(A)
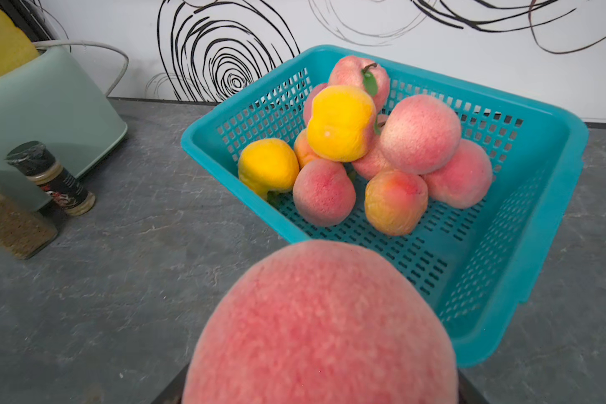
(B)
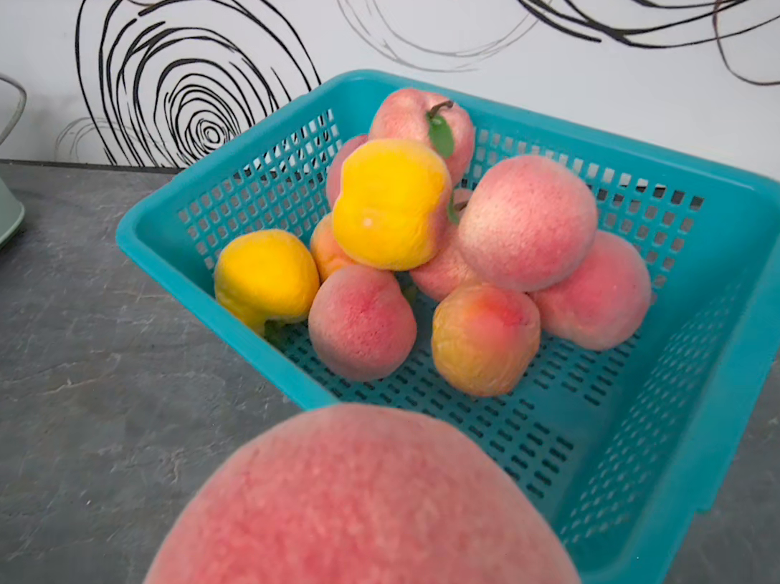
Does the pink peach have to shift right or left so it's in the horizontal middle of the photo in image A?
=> Left.
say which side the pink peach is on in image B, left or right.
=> Right.
